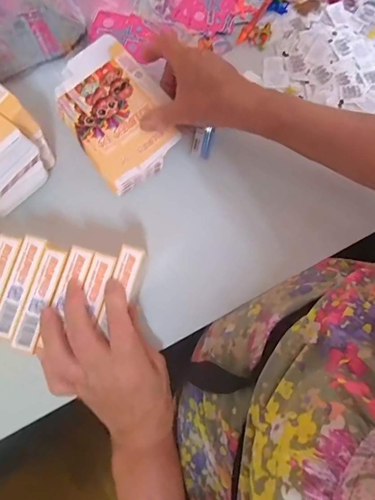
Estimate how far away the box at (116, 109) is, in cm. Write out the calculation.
Endpoints: (76, 54), (159, 170)
Actual size ≈ 15.8 cm
Size in the image = √((159 - 76)² + (170 - 54)²) = 143 px
Focal length ≈ 340 px
Distance from the camera = focal length × actual size / size in the image = 340 × 15.8 / 143 = 37.6 cm
